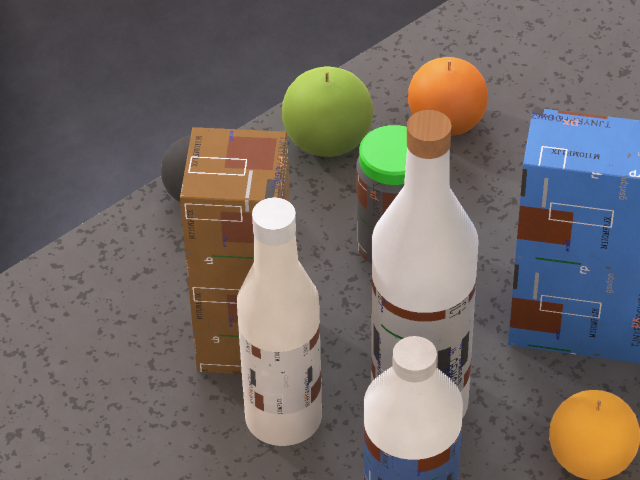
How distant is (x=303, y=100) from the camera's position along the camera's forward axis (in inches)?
68.00

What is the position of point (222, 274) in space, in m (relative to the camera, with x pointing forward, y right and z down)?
(1.525, -0.073, 0.026)

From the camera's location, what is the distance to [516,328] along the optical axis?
5.288 feet

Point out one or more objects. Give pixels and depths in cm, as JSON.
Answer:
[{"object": "box", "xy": [225, 229], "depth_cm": 148.7}]

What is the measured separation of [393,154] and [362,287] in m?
0.126

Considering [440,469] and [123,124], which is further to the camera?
[123,124]

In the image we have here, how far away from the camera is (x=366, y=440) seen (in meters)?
1.444

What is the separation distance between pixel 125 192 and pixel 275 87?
30.4 centimetres

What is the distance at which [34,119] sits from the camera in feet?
10.017

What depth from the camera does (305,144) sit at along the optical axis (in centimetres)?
174.0

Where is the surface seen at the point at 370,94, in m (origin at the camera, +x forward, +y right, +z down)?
(1.825, 0.045, -0.130)

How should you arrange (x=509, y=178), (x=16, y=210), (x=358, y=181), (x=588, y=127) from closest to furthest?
(x=588, y=127), (x=358, y=181), (x=509, y=178), (x=16, y=210)

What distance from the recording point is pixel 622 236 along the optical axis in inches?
59.47

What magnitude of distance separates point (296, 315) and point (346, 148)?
12.37 inches

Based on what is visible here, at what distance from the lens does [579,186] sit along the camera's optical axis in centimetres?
148.0

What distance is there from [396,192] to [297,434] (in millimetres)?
208

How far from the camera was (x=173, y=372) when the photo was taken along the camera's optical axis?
5.304 ft

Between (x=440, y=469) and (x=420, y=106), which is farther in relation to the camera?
(x=420, y=106)
